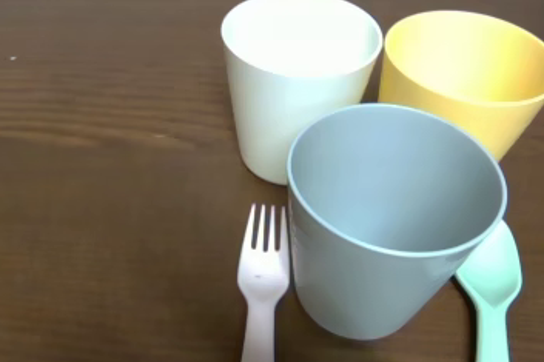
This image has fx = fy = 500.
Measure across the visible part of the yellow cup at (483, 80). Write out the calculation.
Real size ≈ 7.5 cm
Edges: (387, 32), (540, 109)
Size in the image = √((540 - 387)² + (109 - 32)²) = 171 px
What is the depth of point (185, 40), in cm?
38.9
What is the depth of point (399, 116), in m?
0.198
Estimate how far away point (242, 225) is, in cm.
27.2
